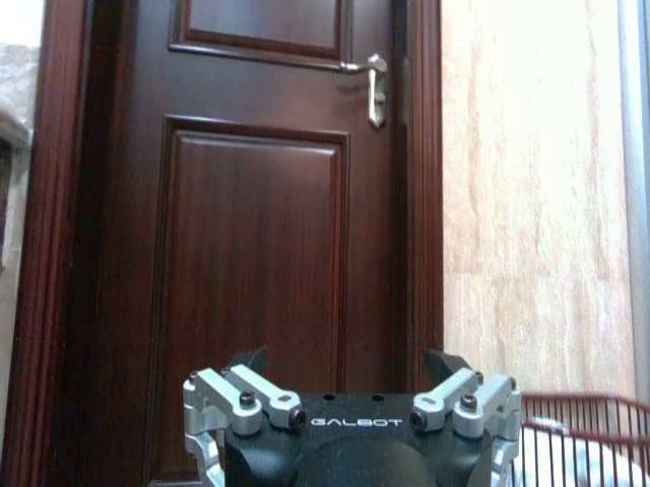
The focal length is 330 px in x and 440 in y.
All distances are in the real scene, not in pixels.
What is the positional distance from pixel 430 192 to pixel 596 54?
55.6 cm

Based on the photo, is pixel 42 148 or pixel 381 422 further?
pixel 42 148

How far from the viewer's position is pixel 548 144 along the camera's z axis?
2.651ft

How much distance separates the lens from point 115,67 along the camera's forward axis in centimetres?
75.6

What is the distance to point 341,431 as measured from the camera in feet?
0.43

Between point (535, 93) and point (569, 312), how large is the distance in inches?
16.15

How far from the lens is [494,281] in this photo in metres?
0.76

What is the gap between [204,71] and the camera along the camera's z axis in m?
0.80

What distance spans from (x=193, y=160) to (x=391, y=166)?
0.49 m

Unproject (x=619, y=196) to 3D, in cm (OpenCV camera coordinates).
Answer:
(72.4, -9.5, 81.9)

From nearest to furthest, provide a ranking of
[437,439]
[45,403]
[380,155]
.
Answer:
1. [437,439]
2. [45,403]
3. [380,155]

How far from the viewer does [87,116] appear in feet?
2.22

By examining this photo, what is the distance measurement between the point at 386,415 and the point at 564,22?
103.8 cm

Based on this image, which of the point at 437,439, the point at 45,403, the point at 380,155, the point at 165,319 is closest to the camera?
the point at 437,439

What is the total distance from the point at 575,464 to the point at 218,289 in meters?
0.72

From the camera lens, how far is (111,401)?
70.6cm

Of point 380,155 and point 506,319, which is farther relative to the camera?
point 380,155

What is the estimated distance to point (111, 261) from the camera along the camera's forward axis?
728mm

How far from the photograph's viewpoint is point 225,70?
809mm

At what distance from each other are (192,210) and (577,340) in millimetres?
933

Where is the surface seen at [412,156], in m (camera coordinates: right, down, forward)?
(0.191, -0.156, 0.758)

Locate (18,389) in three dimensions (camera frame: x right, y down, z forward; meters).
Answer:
(-0.570, 0.196, 0.599)

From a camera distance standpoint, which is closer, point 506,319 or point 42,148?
point 42,148
